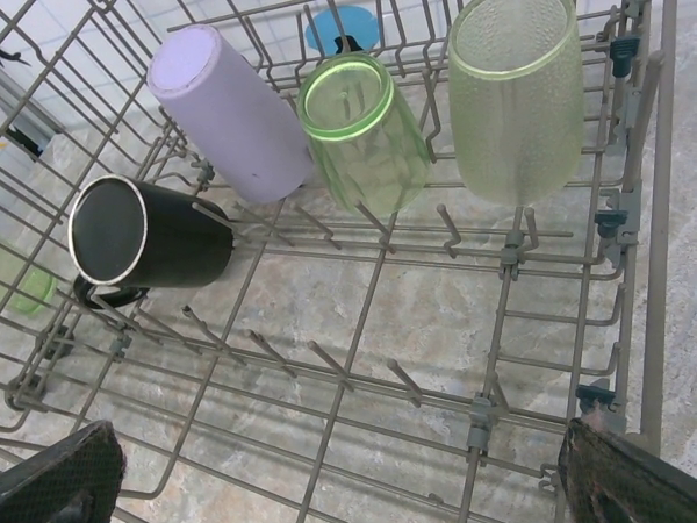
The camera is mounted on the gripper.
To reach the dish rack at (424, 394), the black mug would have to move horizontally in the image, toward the right.
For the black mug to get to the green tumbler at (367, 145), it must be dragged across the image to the right.
